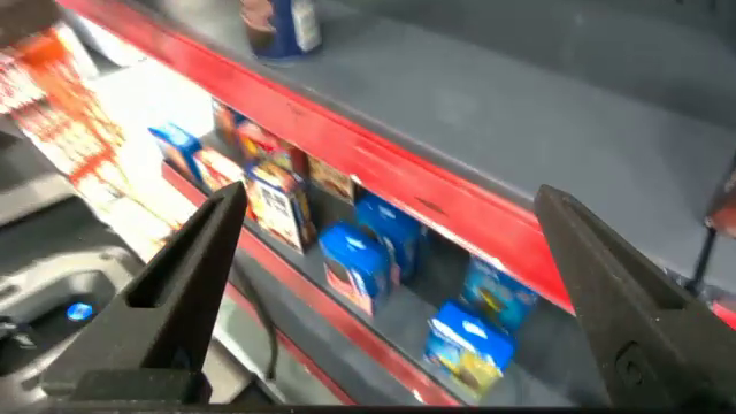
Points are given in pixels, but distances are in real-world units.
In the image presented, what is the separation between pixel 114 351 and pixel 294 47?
0.301 metres

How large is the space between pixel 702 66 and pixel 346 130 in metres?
0.277

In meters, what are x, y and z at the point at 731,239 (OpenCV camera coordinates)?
(0.194, 0.018, 0.198)

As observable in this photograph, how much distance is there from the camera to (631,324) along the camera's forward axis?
79 millimetres

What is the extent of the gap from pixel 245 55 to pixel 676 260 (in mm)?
338

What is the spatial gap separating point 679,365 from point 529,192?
0.170 meters

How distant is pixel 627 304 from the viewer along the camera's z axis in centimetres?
8.0

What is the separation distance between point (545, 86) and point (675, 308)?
0.810 feet

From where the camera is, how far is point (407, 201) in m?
0.282

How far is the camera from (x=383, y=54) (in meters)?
0.326

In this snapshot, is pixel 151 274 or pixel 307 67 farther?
pixel 307 67

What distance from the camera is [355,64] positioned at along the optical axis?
31.9cm

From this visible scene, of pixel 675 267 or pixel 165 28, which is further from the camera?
pixel 165 28

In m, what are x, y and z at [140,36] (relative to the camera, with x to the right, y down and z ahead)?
(-0.244, -0.184, 0.403)

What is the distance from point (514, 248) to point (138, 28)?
0.431 metres

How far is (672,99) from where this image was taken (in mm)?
266

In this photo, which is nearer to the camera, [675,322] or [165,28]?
[675,322]

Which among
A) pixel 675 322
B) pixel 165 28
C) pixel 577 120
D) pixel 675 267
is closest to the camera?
pixel 675 322

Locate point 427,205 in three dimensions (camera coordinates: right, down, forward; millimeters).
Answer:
(44, -1, 272)

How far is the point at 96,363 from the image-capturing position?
0.211 feet

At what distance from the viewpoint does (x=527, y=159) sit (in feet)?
0.800

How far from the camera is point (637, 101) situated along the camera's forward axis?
0.268 metres

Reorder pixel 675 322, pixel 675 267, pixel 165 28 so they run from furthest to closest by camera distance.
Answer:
pixel 165 28 > pixel 675 267 > pixel 675 322
